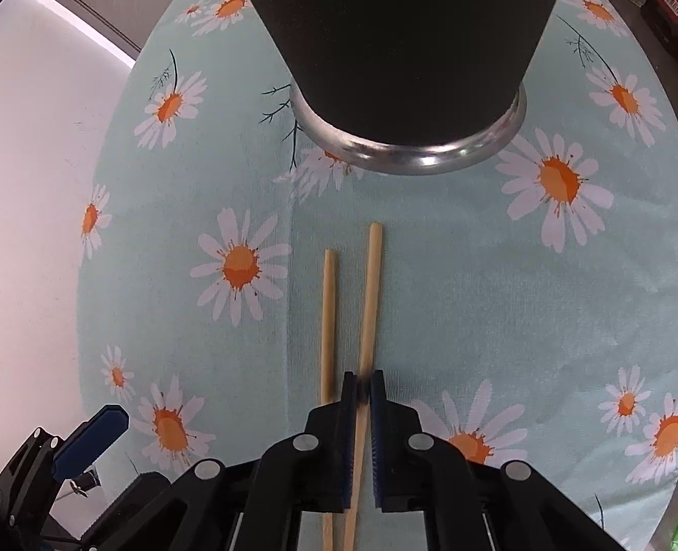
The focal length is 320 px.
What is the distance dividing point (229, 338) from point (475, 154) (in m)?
0.14

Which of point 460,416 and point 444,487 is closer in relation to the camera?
point 444,487

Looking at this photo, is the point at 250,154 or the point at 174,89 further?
the point at 174,89

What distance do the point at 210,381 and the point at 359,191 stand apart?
114 mm

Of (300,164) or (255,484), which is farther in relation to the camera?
(300,164)

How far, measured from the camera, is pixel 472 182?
123 millimetres

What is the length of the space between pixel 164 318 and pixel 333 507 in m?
0.13

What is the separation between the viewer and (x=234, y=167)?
0.15 meters

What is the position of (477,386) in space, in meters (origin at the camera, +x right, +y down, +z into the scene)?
(0.057, 0.045, 0.115)

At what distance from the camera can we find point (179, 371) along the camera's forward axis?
146 millimetres

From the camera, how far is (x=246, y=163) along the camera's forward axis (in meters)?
0.15

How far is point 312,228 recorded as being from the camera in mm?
136

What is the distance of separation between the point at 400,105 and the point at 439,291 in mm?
73

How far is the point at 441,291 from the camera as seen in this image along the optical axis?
122 mm

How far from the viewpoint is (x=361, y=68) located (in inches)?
3.14

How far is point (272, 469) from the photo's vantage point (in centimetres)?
6.5

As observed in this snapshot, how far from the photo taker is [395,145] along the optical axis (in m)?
0.12

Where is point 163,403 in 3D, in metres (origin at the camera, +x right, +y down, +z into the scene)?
(-0.101, 0.069, 0.147)

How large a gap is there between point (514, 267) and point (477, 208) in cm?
2.9

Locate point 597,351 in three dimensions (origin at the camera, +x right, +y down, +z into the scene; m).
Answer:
(0.116, 0.032, 0.103)

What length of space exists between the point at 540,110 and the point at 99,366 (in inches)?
11.96

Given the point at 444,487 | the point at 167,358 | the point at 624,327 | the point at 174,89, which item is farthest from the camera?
the point at 174,89

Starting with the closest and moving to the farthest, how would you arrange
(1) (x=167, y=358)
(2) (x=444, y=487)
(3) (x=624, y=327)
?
(2) (x=444, y=487) < (3) (x=624, y=327) < (1) (x=167, y=358)
